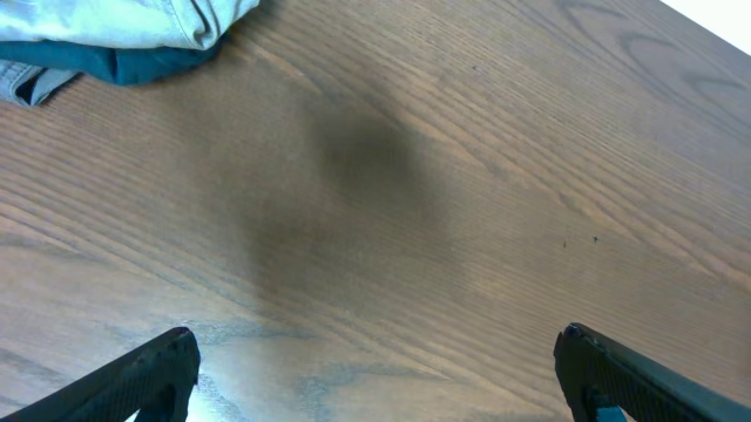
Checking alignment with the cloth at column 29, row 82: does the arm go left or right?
left

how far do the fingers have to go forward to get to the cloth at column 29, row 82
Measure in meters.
~0.185 meters

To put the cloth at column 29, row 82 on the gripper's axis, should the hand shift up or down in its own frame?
up

